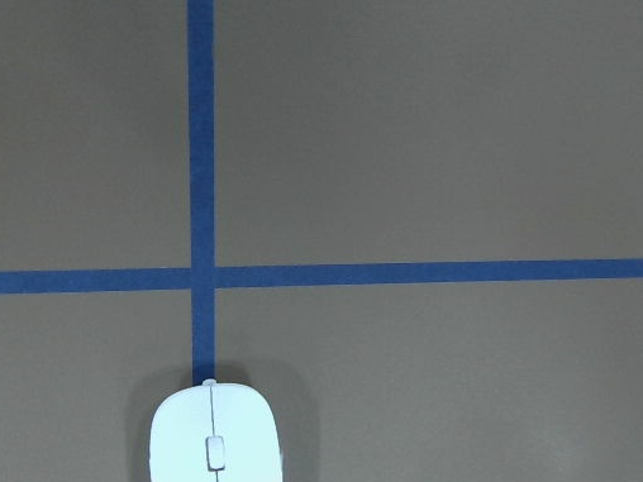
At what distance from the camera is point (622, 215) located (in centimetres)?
28.5

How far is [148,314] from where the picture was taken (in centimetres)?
25.4

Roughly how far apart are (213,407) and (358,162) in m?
0.124

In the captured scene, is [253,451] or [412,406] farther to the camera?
[412,406]

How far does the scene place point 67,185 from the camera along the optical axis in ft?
0.766

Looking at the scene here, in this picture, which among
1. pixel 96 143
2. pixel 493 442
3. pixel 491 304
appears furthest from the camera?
pixel 493 442

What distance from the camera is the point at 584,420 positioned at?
31.4 centimetres

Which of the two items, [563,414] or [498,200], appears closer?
[498,200]

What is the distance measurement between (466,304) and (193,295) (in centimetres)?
12.8

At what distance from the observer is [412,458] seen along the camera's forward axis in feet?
0.984

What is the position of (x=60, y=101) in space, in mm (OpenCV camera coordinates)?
(-101, -54, 224)

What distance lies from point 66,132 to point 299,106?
0.304 ft

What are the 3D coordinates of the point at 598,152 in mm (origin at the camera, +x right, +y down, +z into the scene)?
(128, -41, 273)

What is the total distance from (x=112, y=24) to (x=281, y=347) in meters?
0.153

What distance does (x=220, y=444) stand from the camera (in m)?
0.255

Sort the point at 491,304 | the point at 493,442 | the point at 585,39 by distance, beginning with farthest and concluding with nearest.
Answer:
the point at 493,442, the point at 491,304, the point at 585,39

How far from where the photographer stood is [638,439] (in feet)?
1.063

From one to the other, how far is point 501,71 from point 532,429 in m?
0.183

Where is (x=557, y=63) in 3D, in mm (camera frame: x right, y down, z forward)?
(104, -78, 258)

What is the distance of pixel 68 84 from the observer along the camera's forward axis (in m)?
0.223

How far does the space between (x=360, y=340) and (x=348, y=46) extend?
13.2 cm

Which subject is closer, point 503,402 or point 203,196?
point 203,196

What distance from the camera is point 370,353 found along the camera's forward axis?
27.9cm
